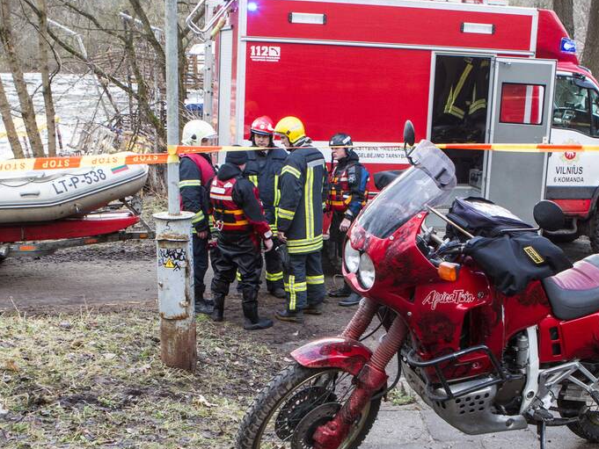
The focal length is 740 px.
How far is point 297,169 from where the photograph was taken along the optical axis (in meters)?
6.72

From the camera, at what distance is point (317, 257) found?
7144 millimetres

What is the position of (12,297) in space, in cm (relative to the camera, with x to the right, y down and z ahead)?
(-286, 73, 731)

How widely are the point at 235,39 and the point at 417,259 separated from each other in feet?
17.6

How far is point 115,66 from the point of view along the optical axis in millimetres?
12626

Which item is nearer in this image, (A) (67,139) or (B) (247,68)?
(B) (247,68)

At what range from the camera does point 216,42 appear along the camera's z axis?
28.7ft

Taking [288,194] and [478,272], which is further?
[288,194]

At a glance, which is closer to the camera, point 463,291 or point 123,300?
point 463,291

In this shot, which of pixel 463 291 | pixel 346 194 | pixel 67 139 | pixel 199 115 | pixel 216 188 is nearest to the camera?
pixel 463 291

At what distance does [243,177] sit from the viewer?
640 cm

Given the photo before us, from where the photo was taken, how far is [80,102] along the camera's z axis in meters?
15.9

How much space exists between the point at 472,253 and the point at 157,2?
12.6 m

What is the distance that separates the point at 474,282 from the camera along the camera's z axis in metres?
3.43

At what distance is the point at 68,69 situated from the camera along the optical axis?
1303 cm

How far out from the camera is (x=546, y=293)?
364 cm

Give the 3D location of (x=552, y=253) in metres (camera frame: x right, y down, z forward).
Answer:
(1.15, 0.13, 3.40)

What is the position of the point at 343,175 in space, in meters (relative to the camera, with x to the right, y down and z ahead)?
(0.45, -0.51, 7.57)

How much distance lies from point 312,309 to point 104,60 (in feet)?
24.2

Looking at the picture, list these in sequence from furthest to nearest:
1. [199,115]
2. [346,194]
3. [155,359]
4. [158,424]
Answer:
[199,115], [346,194], [155,359], [158,424]

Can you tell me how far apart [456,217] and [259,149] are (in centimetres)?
351

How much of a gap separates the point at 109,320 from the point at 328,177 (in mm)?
2866

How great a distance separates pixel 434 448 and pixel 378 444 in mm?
312
